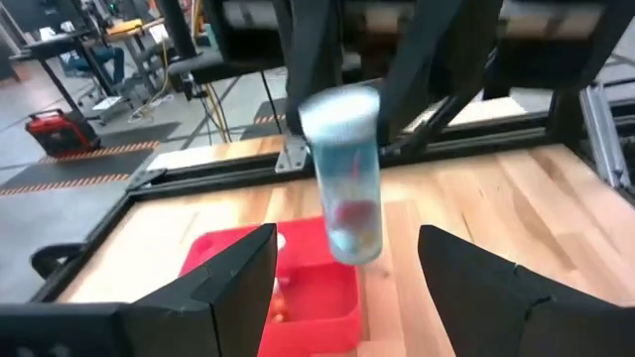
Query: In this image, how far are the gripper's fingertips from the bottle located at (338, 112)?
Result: ~4.4 centimetres
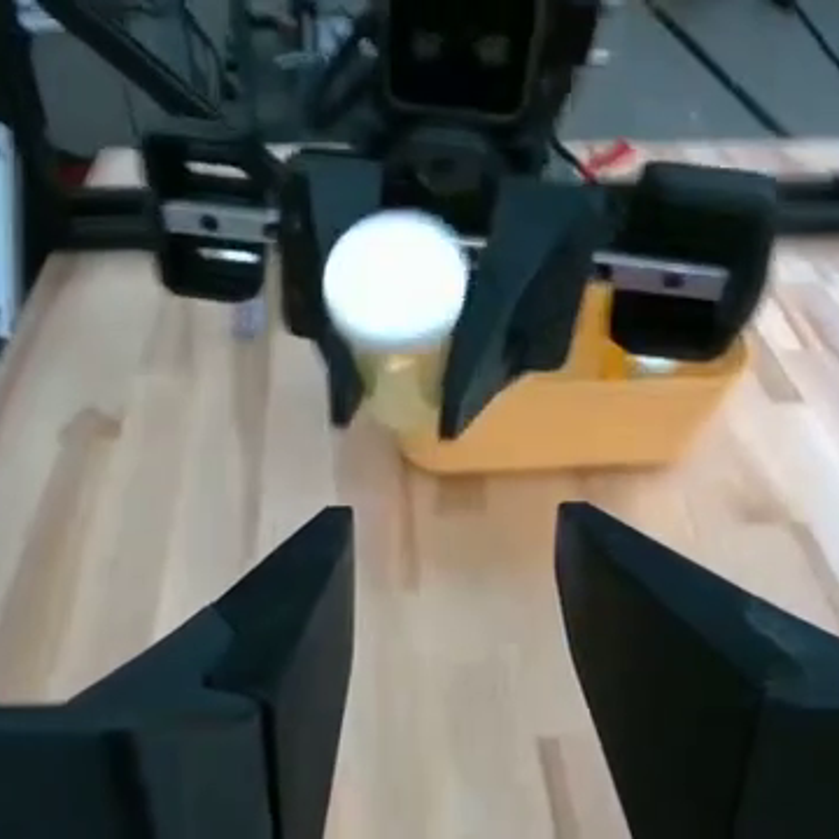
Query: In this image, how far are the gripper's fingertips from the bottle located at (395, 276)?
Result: ~5.0 centimetres
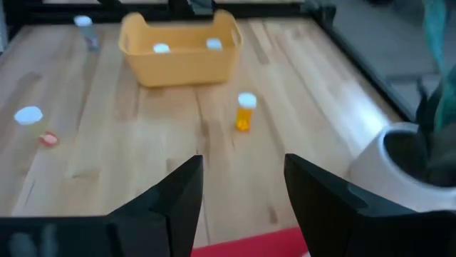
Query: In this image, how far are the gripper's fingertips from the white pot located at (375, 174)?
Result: ~24.0 centimetres
